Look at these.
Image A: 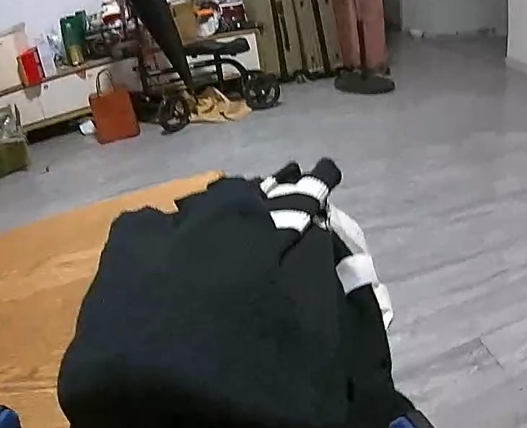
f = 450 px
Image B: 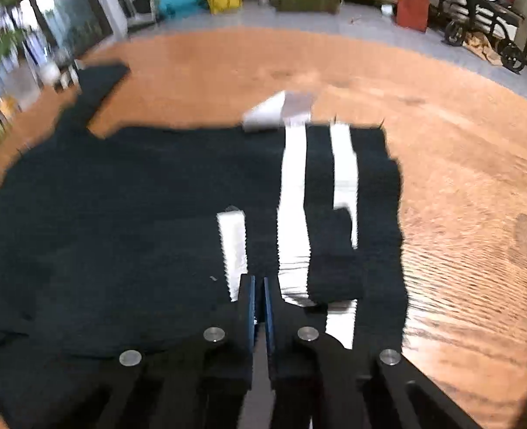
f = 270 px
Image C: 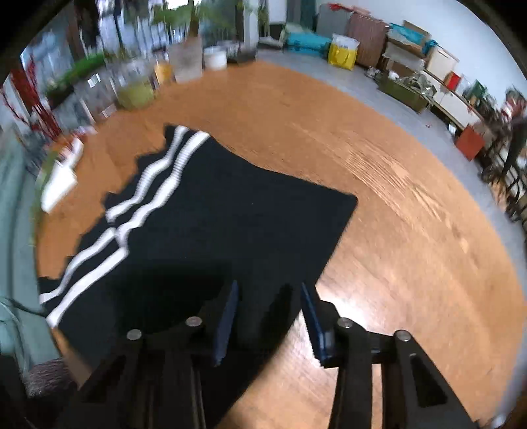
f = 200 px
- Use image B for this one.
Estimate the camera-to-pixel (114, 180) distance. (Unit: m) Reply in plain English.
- Somewhere near 0.22 meters.
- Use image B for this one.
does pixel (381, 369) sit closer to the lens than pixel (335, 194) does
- Yes.
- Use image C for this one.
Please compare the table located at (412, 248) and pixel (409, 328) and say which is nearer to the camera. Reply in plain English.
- That would be pixel (409, 328).
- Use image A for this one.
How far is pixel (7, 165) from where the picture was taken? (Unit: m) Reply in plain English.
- It's 2.33 meters away.
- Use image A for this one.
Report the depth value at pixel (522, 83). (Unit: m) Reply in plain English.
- Depth: 2.93 meters.
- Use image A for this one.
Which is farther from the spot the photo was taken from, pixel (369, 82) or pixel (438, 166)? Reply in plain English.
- My answer is pixel (369, 82).
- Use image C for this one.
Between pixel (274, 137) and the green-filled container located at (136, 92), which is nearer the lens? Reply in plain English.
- Looks like pixel (274, 137).
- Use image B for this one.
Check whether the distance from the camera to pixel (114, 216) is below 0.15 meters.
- No.
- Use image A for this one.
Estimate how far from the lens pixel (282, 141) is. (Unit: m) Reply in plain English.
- Roughly 2.20 meters from the viewpoint.
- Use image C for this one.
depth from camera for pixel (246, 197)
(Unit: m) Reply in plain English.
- 0.20 meters.
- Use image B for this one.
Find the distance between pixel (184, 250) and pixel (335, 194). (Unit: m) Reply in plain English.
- Roughly 0.11 meters.
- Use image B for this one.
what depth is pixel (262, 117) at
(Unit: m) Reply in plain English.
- About 0.23 meters.
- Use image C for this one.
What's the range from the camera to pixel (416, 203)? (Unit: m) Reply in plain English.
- About 0.21 meters.
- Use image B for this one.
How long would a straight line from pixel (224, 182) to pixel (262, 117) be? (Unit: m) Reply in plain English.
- It comes to 0.07 meters.
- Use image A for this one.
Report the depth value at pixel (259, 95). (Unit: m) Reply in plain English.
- Around 2.66 meters.
